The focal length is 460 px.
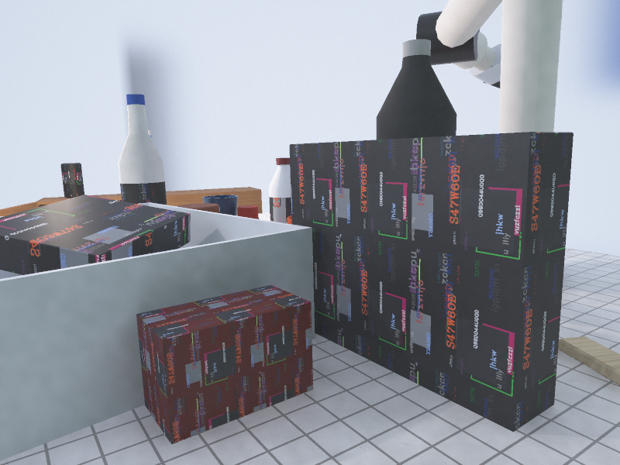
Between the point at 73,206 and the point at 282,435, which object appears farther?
the point at 73,206

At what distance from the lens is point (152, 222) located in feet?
1.781

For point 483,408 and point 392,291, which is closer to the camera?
point 483,408

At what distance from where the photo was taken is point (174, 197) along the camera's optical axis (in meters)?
1.657

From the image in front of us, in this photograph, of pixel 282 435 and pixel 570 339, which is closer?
pixel 282 435

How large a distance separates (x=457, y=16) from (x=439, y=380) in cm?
61.6

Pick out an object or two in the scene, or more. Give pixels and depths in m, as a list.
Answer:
- box (87, 233): 0.485 m

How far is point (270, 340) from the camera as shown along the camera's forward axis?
353 millimetres

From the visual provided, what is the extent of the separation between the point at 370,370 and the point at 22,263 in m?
0.358

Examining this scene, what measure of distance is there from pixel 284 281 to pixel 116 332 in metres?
0.163

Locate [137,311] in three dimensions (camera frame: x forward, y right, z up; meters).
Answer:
(0.356, -0.133, -0.061)

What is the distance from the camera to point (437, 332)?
364 mm

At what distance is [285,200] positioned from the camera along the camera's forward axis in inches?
34.74

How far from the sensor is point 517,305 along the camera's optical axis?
0.306 meters

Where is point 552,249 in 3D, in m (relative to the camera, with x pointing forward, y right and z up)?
(0.320, 0.169, -0.012)

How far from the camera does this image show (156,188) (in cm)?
80.6

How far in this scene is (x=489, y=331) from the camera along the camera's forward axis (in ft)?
1.068

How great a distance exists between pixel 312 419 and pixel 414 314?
117 millimetres
